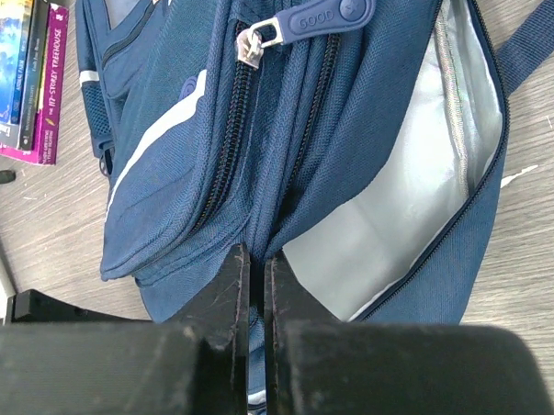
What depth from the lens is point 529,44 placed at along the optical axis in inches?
9.29

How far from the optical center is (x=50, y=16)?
471 mm

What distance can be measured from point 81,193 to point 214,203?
1.359 ft

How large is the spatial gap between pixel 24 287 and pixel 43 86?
29.3 cm

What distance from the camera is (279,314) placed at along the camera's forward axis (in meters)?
0.085

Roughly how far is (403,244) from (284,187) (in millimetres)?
142

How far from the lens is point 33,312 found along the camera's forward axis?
26.5 cm

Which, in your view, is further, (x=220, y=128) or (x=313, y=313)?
(x=220, y=128)

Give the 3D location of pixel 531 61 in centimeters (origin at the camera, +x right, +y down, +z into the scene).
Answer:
(14.9, -8.6, 23.6)

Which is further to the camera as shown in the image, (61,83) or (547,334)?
(61,83)

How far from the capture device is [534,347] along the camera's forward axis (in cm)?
24.0

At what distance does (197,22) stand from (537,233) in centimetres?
22.6

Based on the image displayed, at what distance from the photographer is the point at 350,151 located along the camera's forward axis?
139 millimetres

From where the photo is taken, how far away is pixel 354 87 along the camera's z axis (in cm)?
13.4

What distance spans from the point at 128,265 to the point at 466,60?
218 mm

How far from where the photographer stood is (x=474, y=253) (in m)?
0.223

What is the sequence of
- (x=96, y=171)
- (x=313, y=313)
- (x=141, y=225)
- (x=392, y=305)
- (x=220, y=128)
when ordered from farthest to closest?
(x=96, y=171) > (x=392, y=305) > (x=141, y=225) > (x=220, y=128) > (x=313, y=313)

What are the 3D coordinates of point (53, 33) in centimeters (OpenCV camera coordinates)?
(-27.4, -21.3, 47.8)

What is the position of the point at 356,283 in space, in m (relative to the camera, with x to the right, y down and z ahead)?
(0.049, 0.047, 0.246)

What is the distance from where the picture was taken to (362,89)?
13.3 centimetres

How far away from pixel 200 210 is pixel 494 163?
178 mm

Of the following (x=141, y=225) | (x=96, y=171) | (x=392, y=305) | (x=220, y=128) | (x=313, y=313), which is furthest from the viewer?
(x=96, y=171)

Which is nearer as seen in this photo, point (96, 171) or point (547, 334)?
point (547, 334)
